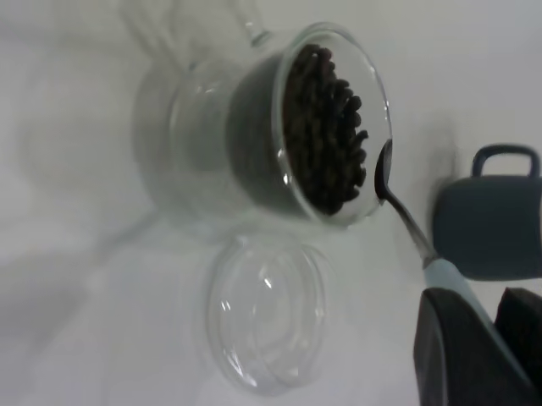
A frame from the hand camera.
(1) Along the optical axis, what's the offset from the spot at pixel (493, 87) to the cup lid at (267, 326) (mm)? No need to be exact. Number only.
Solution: -302
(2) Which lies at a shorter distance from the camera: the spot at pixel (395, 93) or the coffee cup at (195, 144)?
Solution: coffee cup at (195, 144)
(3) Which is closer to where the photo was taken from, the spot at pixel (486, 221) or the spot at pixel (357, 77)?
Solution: spot at pixel (357, 77)
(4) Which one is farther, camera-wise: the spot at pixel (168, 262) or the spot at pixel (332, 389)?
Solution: spot at pixel (332, 389)
